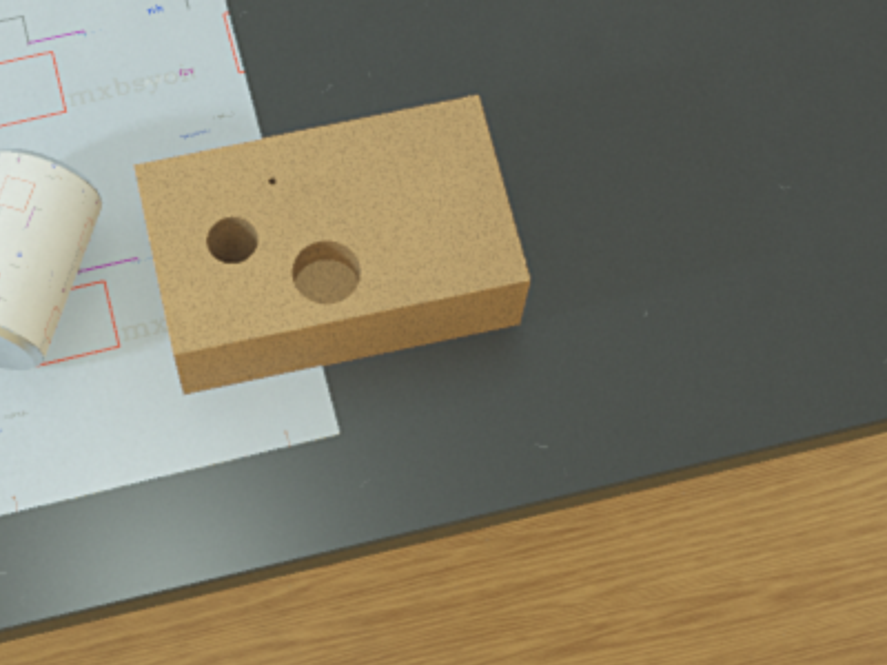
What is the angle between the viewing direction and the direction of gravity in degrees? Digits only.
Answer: 21
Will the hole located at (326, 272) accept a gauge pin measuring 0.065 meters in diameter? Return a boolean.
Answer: false
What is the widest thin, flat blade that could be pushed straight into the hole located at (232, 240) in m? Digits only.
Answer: 0.029
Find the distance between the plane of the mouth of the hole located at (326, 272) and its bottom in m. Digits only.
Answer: 0.028
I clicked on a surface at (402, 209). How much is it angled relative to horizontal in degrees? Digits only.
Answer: 0
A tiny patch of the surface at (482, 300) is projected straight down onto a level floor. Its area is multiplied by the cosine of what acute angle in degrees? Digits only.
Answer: 89
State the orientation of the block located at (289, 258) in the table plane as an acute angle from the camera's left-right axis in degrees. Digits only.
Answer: 14
